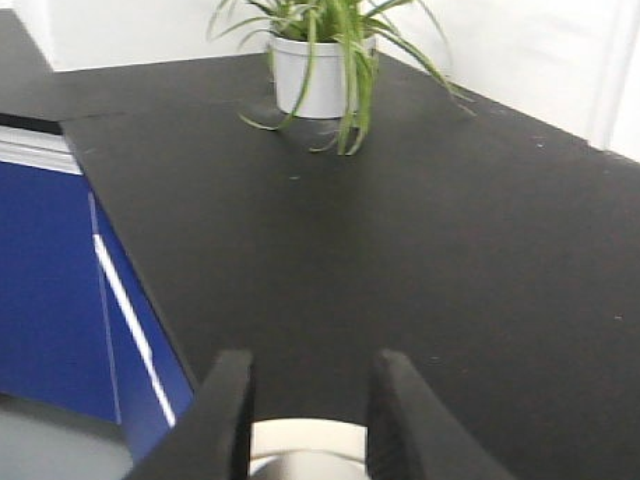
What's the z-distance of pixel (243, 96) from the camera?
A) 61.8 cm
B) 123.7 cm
B
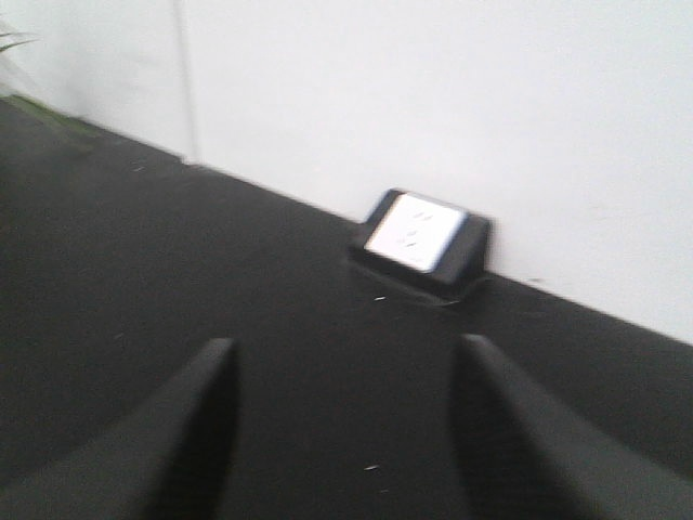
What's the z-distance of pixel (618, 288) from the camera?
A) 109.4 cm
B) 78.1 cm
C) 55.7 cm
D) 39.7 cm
C
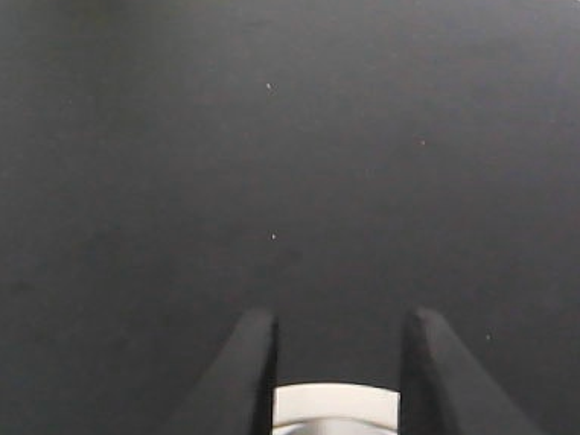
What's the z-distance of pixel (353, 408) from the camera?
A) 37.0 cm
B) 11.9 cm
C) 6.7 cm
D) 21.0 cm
D
